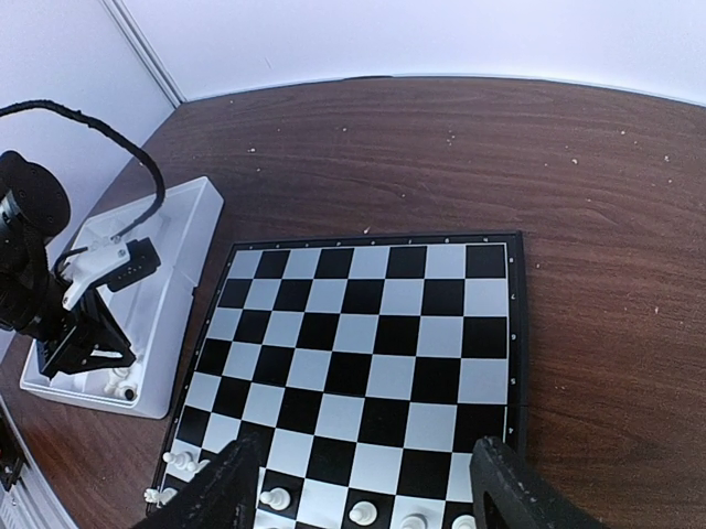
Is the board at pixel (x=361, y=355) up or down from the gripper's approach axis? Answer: Shift down.
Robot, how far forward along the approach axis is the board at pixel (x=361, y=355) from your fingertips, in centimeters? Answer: Around 15.4cm to go.
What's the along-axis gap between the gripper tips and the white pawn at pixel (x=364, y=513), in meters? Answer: Roughly 0.055m ahead of the tips.
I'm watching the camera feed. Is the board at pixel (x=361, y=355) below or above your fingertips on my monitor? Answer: The board at pixel (x=361, y=355) appears above the fingertips in the image.
